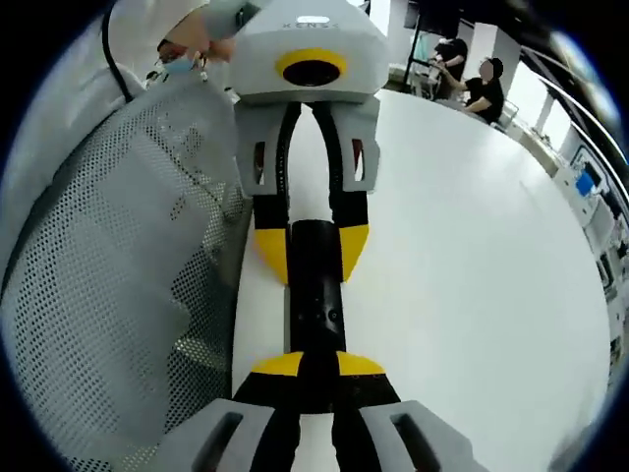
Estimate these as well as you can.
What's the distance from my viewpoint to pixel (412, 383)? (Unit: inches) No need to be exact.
5 inches
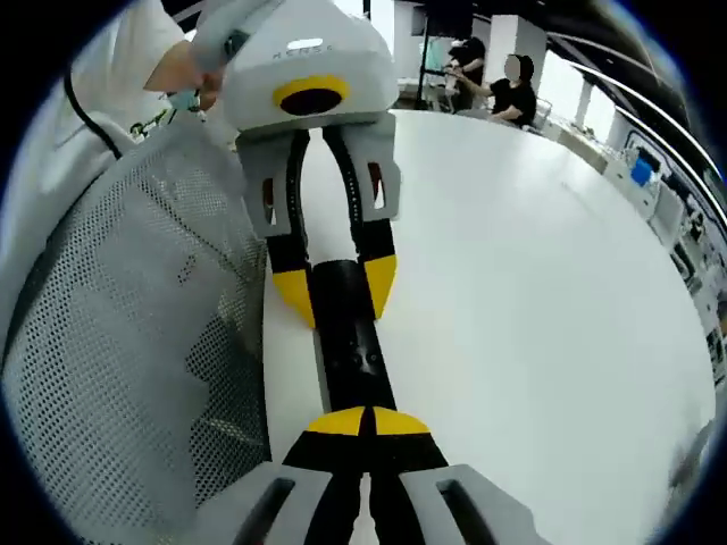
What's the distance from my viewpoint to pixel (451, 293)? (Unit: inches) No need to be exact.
7 inches
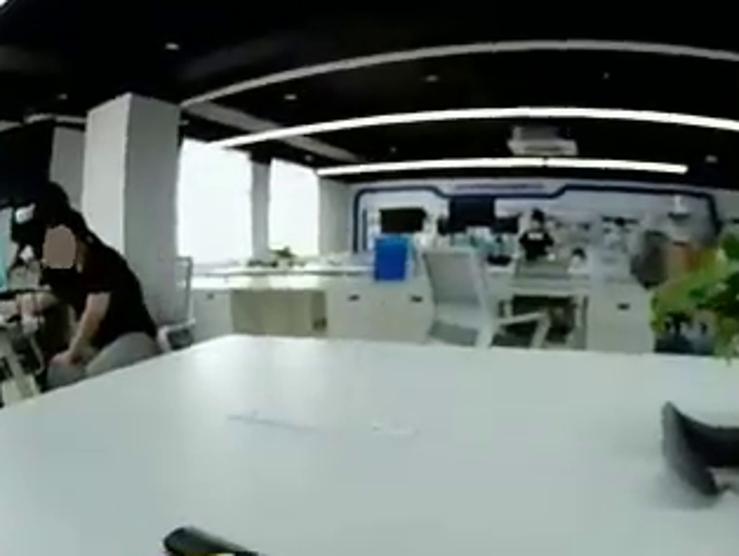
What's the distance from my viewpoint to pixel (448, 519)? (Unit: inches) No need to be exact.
16 inches
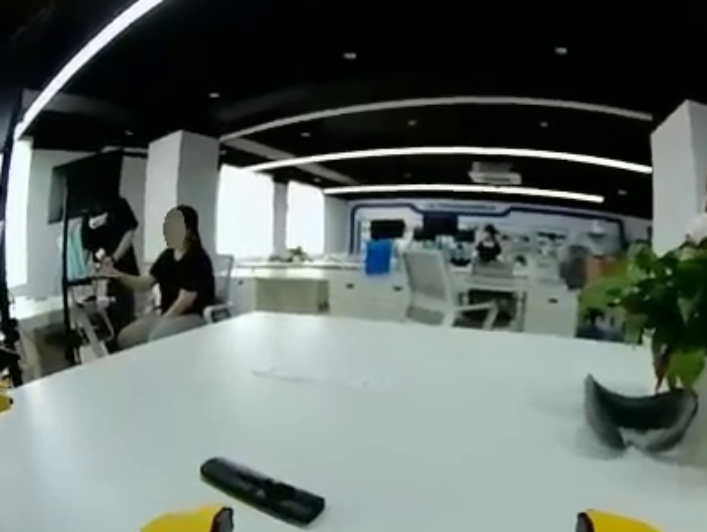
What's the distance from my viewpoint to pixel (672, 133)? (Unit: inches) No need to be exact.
79 inches
